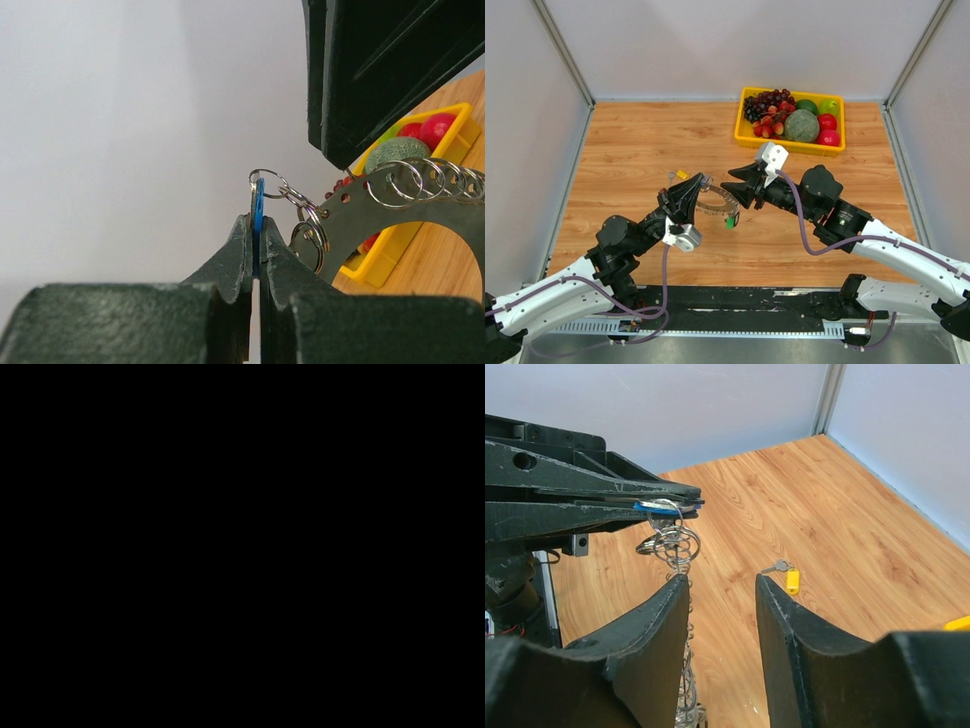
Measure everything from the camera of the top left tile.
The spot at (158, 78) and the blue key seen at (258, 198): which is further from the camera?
spot at (158, 78)
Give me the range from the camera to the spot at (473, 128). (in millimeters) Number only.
564
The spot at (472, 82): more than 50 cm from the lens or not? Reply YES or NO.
YES.
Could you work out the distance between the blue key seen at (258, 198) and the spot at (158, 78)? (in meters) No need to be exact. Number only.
0.67
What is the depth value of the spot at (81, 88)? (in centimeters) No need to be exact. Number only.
69
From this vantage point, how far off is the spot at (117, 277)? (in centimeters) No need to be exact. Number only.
67
